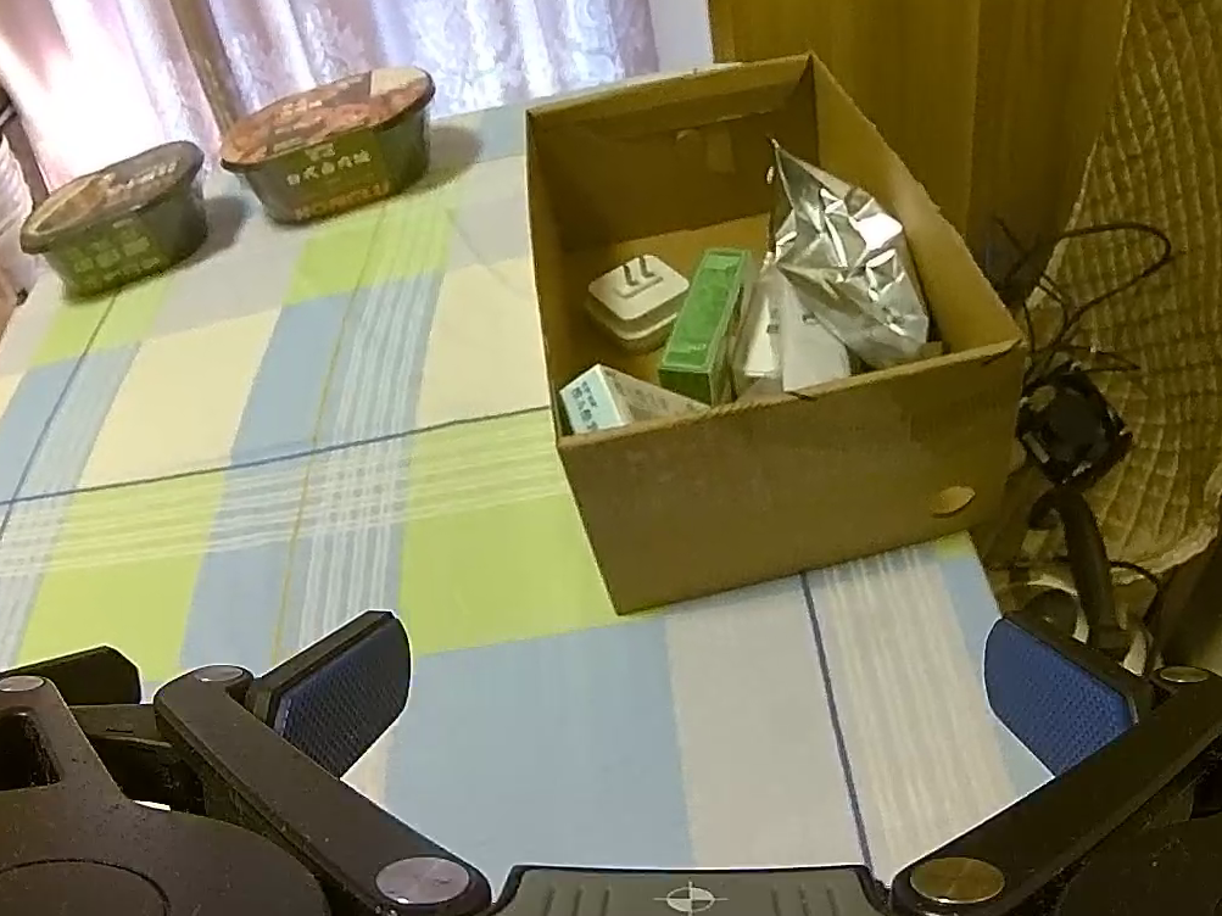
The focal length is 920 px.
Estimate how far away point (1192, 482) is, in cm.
82.1
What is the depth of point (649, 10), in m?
1.664
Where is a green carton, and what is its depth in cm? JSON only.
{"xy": [707, 328], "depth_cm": 52.7}
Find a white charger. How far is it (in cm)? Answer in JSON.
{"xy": [637, 297], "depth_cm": 59.9}
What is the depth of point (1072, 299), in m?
1.008
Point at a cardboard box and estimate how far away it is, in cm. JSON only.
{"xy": [790, 459], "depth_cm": 40.2}
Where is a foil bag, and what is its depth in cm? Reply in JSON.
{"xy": [844, 277], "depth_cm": 50.3}
